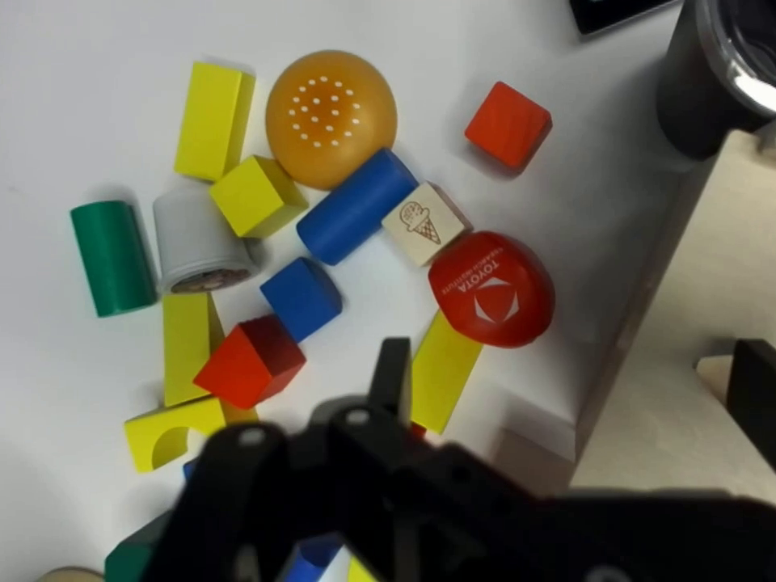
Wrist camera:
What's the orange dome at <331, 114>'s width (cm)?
roughly 7 centimeters

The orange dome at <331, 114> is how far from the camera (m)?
roughly 0.29 meters

